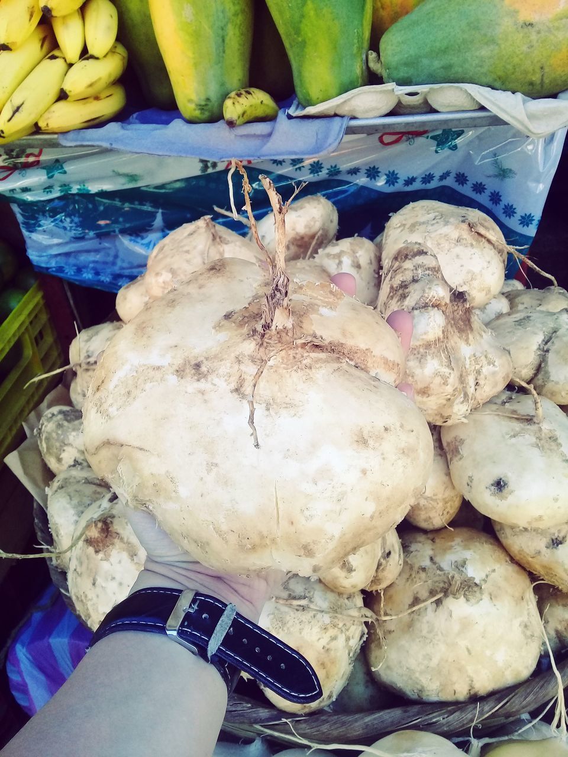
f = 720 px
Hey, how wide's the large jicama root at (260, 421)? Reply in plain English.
About 19.5 cm across.
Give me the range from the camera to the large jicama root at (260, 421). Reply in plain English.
Close to 37.3 cm.
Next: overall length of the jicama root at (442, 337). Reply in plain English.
I make the jicama root at (442, 337) about 14.1 cm.
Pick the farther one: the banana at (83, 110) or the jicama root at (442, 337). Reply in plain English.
It's the banana.
